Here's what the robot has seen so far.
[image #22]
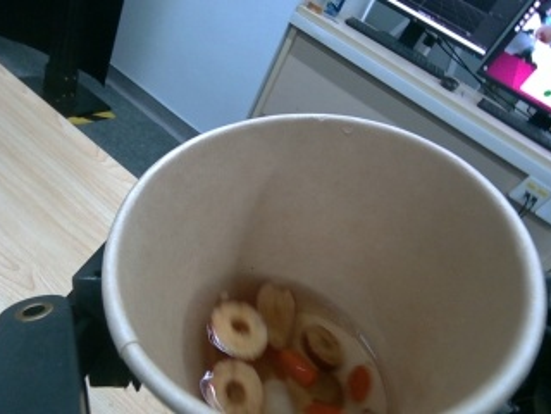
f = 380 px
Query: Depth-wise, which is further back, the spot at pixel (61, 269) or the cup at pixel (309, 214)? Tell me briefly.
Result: The spot at pixel (61, 269), I'd say.
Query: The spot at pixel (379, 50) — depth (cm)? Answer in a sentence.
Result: The depth is 131.7 cm.
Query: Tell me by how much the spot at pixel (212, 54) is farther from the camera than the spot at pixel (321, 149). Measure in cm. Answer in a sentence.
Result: That's about 138.8 cm.
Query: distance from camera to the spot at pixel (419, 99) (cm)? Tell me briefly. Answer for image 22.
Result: Maybe 121.0 cm.
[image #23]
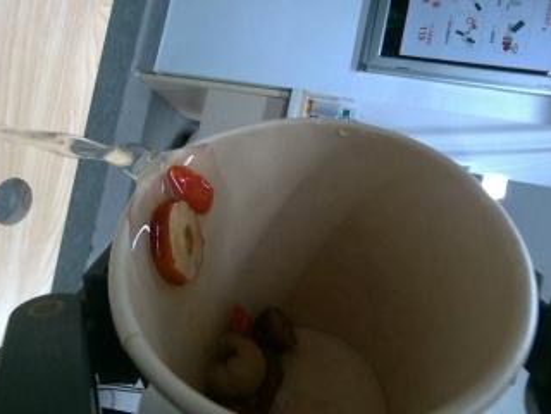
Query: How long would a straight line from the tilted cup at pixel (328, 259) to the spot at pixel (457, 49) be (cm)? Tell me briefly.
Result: Best guess: 147.9 cm.
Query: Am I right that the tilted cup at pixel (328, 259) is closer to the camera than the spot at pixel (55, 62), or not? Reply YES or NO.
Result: YES
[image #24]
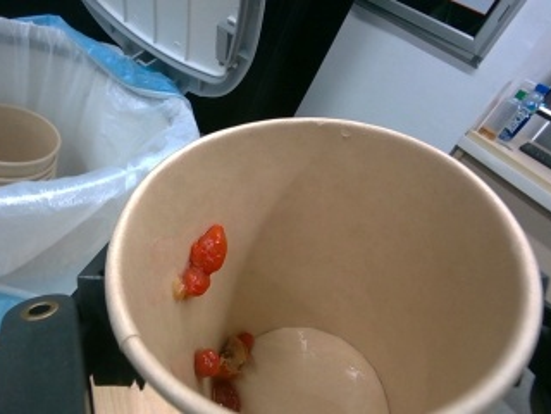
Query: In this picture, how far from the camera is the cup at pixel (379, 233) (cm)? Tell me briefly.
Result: Close to 12.1 cm.
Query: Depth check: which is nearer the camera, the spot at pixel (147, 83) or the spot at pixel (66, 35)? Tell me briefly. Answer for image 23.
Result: The spot at pixel (66, 35), by the look of it.
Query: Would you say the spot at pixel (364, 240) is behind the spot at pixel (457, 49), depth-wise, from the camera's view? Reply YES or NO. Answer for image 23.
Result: NO
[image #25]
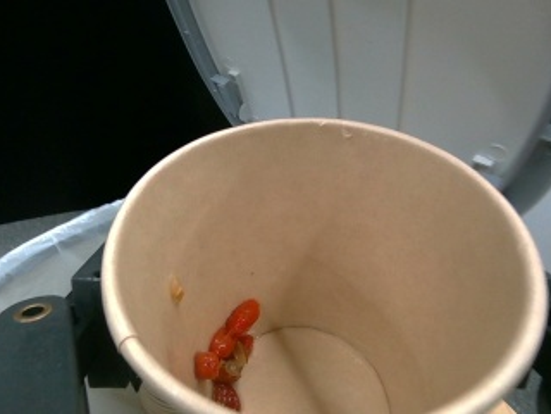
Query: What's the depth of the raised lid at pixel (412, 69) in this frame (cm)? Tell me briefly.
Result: 14.8 cm from the camera.
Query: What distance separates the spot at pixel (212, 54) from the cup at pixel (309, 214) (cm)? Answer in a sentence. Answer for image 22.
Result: That's roughly 152.7 cm.
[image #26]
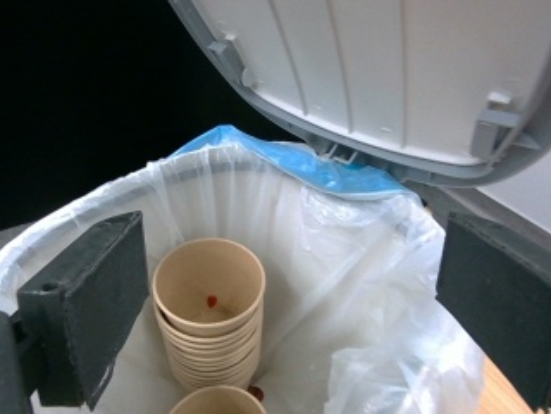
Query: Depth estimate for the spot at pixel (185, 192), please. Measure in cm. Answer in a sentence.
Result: The spot at pixel (185, 192) sits about 25.7 cm away.
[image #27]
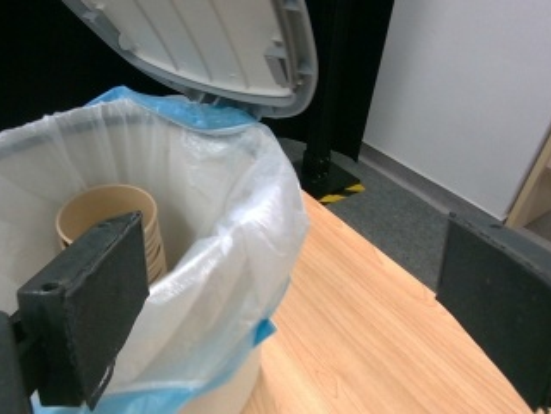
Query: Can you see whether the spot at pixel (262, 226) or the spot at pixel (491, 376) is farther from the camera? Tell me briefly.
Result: The spot at pixel (491, 376), by depth.
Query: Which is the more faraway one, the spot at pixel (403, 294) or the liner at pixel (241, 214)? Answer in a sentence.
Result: The spot at pixel (403, 294) is further away.
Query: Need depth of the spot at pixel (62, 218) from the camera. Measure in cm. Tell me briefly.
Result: Somewhere near 28.0 cm.
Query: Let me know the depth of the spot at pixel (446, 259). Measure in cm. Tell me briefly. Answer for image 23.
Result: About 9.2 cm.
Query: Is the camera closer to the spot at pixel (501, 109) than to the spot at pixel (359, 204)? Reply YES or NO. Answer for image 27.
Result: YES
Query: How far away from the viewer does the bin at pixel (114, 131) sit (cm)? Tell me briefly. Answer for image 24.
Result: 30.4 cm or so.
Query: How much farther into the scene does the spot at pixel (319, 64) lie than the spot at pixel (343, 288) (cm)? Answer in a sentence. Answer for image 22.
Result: The spot at pixel (319, 64) sits 121.4 cm further back.
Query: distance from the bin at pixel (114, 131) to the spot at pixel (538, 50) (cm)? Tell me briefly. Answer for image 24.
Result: Approximately 132.8 cm.
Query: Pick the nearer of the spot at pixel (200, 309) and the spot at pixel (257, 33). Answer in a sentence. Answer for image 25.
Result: The spot at pixel (200, 309) is closer.
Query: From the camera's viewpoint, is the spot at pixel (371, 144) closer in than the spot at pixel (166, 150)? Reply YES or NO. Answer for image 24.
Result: YES
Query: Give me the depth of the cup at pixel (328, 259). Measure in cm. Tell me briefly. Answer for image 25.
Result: Estimated at 14.6 cm.
